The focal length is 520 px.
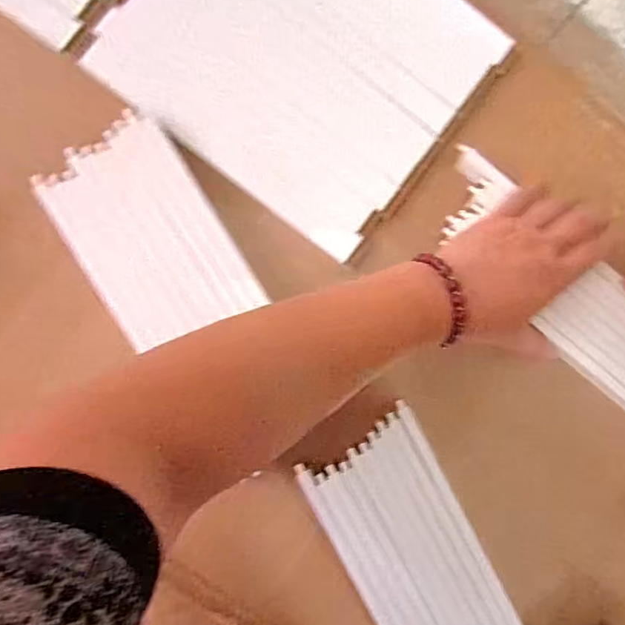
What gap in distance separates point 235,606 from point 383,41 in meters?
0.44

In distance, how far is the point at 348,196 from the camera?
15.83 inches

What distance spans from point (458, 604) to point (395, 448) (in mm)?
126

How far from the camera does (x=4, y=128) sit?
18.20 inches

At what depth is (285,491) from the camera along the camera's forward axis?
38.4cm

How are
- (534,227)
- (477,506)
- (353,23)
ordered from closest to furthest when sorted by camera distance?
(534,227) < (477,506) < (353,23)

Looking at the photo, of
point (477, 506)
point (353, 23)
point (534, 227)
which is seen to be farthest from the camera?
point (353, 23)

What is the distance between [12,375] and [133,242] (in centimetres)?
12.0

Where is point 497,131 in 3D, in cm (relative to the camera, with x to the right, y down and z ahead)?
(15.0, -14.2, 40.6)

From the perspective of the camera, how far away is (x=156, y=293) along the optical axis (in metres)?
0.38

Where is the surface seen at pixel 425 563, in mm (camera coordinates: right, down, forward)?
(84, 186, 356)

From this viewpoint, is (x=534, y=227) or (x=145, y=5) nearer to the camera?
(x=534, y=227)

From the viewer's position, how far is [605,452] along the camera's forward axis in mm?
380

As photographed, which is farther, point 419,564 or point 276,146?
point 276,146

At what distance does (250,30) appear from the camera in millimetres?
419

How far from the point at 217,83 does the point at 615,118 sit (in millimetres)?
313

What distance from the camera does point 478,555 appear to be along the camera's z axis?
0.35 metres

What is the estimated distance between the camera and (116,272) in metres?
0.39

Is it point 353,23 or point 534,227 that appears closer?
point 534,227

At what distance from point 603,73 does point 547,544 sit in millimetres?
389

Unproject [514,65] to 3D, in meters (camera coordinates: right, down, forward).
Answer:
(0.165, -0.196, 0.411)

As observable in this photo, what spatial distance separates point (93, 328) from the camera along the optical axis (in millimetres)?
404

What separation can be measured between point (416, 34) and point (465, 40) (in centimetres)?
3.9
